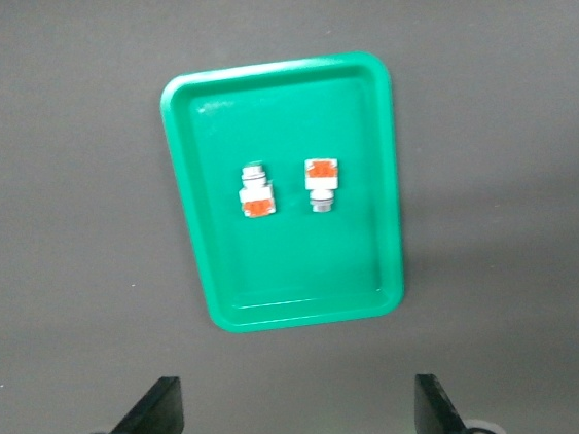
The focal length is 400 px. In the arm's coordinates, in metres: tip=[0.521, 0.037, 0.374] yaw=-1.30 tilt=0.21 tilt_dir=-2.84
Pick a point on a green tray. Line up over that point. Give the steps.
Green tray: pixel (295, 266)
Where the gripper would land: (314, 214)
Error right in the image ≈ -0.028 m
Error up in the image ≈ -0.072 m
Image right, in the arm's axes = (cos(yaw), sin(yaw)) = (cos(-1.30), sin(-1.30)) = (0.267, -0.964)
Image up, in the arm's axes = (-sin(yaw), cos(yaw)) = (0.964, 0.267)
Move = error right · image right + error up · image up = -0.028 · (0.267, -0.964) + (-0.072) · (0.964, 0.267) = (-0.077, 0.008) m
Goal = tip + move = (0.521, 0.037) + (-0.077, 0.008) = (0.444, 0.045) m
Length of the move = √((-0.077)² + 0.008²) = 0.077 m
Already lined up (within 0.02 m)? 0.077 ≥ 0.02, so no
